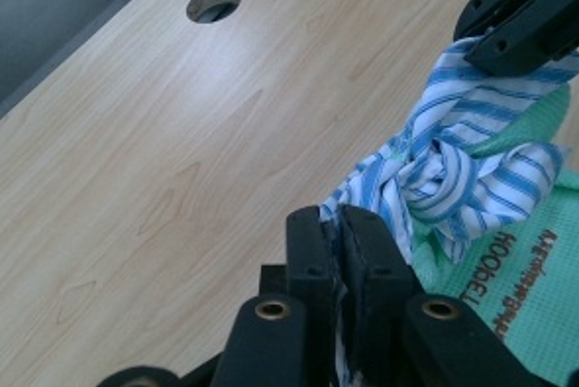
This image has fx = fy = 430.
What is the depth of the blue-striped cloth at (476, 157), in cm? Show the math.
Actual span ≈ 5.0 cm
Edge pixels: (414, 107), (534, 203)
Apparent span = √((534 - 414)² + (203 - 107)²) = 154 px
Depth = focal length · actual span / apparent span = 430 · 5.0 / 154 = 14.0 cm
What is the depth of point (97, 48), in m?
0.366
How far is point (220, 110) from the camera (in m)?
0.303
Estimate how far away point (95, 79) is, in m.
0.347
